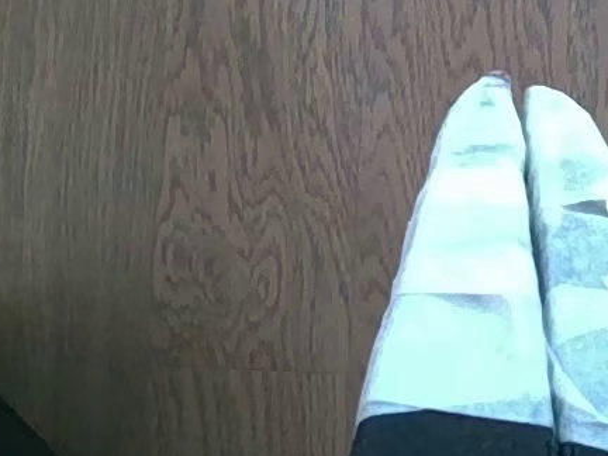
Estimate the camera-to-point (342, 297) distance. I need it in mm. From the viewpoint of this photo, point (342, 297) is 589 millimeters away.
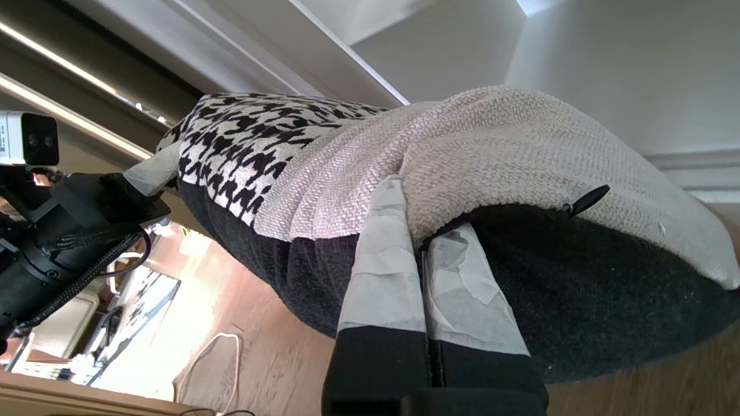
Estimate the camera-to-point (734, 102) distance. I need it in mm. From the viewpoint of this photo, point (734, 102) is 578 millimeters away.
